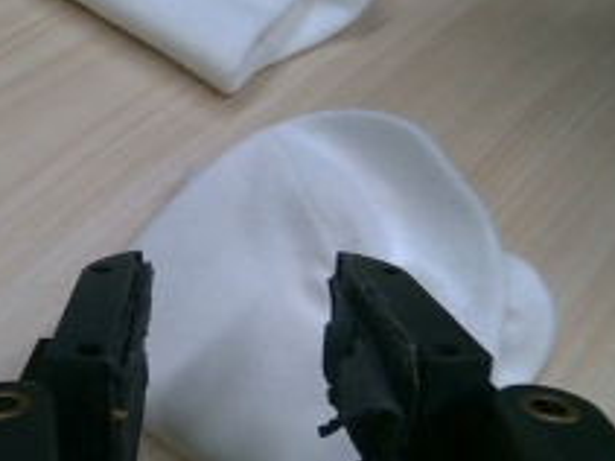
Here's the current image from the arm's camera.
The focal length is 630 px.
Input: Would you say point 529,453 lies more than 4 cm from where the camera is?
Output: Yes
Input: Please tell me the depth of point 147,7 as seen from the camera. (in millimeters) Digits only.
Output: 180
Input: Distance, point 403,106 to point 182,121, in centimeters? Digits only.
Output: 6.8
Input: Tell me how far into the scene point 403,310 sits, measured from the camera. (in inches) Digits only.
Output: 3.5
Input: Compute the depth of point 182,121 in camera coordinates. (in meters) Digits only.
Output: 0.178
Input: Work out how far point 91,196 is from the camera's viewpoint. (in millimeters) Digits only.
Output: 156
